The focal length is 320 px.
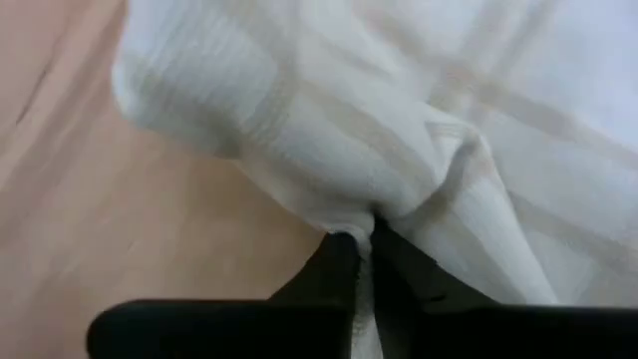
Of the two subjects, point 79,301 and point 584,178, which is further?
point 584,178

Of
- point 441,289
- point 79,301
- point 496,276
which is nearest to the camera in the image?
point 441,289

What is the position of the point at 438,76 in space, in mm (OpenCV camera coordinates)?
(46, -42, 127)

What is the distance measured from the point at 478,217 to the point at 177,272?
0.100m

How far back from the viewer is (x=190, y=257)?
0.098 m

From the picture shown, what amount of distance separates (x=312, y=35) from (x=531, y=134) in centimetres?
9.5

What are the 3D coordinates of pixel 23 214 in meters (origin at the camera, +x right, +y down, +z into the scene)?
(-0.080, 0.009, 0.086)

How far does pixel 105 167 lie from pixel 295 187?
0.057m

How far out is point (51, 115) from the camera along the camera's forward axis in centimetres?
9.3

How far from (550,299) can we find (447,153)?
0.066 metres

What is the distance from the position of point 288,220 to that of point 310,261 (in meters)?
0.036

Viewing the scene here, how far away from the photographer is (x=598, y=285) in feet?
0.401

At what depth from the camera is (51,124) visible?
0.093m

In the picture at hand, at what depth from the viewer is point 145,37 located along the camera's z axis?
96 millimetres

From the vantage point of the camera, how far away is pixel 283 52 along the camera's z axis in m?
0.106

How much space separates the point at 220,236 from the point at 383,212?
5.3cm

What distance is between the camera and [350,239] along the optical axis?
90 millimetres

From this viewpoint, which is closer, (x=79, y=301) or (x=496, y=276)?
(x=79, y=301)

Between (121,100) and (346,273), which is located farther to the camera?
(121,100)

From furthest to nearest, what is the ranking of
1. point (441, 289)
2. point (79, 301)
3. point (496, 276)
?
point (496, 276) → point (79, 301) → point (441, 289)

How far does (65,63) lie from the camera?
0.321 feet

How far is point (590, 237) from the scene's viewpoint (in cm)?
12.5

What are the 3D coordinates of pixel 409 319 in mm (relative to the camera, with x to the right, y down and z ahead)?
(17, 26, 62)
